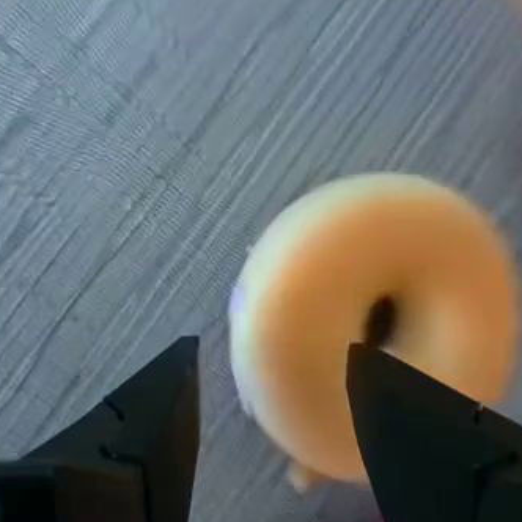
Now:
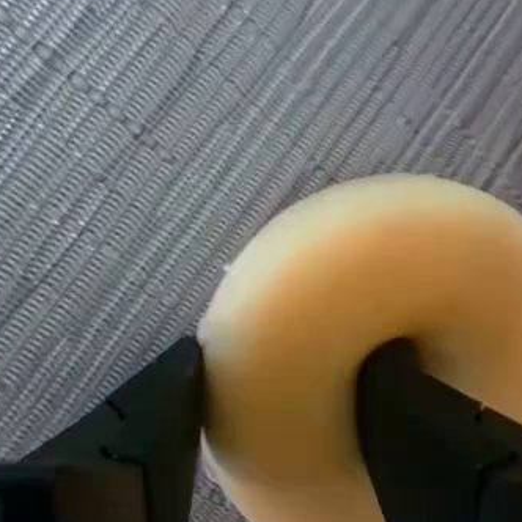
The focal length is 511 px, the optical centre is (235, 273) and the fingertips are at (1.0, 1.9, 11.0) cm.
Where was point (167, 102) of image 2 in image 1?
[207, 120]
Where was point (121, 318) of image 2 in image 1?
[176, 278]
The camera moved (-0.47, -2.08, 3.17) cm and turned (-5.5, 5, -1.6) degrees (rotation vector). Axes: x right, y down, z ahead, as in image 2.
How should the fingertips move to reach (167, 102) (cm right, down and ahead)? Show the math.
Match in image 1: (207, 120)
Lens distortion: small
Corrected for the turn = (207, 120) rotated by (5.5, -5, 1.6) degrees = (165, 62)
Disparity in y = 62 - 102 = -40 px
Pixels from centre = 62 - 273 = -211 px
Depth = (focal length * move down - pixels from centre * move ahead) / disparity = (511 * (-2.08) - (-211) * 3.17) / (-40) = (-1062.88 - (-668.87)) / (-40) = -394.01 / (-40) = 9.9 cm
Right of the camera = (x - centre x) * depth / focal length = (167 - 235) * 9.9 / 511 = -1.3 cm
Down from the camera = (y - centre y) * depth / focal length = (102 - 273) * 9.9 / 511 = -3.3 cm
Offset = (right, down, depth) - fingertips = (-1.3, -3.3, 9.9) - (1.0, 1.9, 11.0) = (-2.3, -5.2, -1.1) cm
Would closing now pinch that exact spot? no
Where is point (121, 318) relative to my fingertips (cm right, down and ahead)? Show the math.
Match in image 1: (176, 278)
Lens distortion: small
Corrected for the turn = (176, 278) rotated by (5.5, -5, 1.6) degrees = (130, 226)
Disparity in y = 226 - 318 = -92 px
Pixels from centre = 226 - 273 = -47 px
Depth = (focal length * move down - pixels from centre * move ahead) / disparity = (511 * (-2.08) - (-47) * 3.17) / (-92) = (-1062.88 - (-148.99)) / (-92) = -913.89 / (-92) = 9.9 cm
Right of the camera = (x - centre x) * depth / focal length = (121 - 235) * 9.9 / 511 = -2.2 cm
Down from the camera = (y - centre y) * depth / focal length = (318 - 273) * 9.9 / 511 = 0.9 cm
Offset = (right, down, depth) - fingertips = (-2.2, 0.9, 9.9) - (1.0, 1.9, 11.0) = (-3.2, -1.0, -1.1) cm
Would closing now pinch that exact spot? maybe
